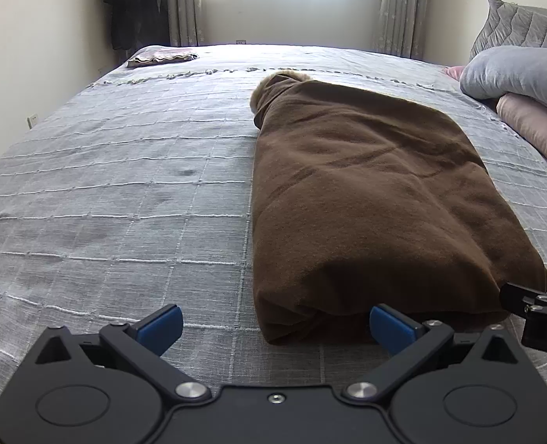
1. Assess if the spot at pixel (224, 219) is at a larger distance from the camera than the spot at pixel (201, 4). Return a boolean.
false
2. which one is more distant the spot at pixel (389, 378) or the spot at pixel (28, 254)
the spot at pixel (28, 254)
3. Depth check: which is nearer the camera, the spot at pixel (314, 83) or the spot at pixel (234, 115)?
the spot at pixel (314, 83)
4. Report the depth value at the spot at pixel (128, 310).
23.1 centimetres
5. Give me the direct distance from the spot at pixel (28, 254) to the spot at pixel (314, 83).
44.7 centimetres
